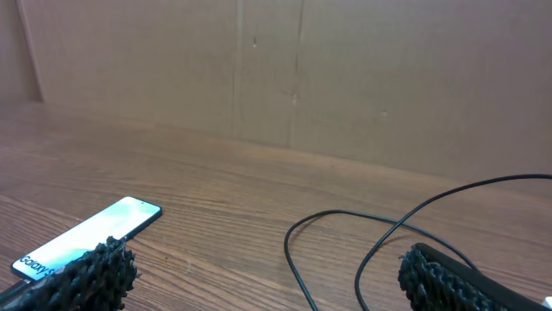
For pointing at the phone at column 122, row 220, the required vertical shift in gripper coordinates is down.
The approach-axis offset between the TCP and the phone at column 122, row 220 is 23 cm.
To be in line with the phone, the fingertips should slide 21 cm left.
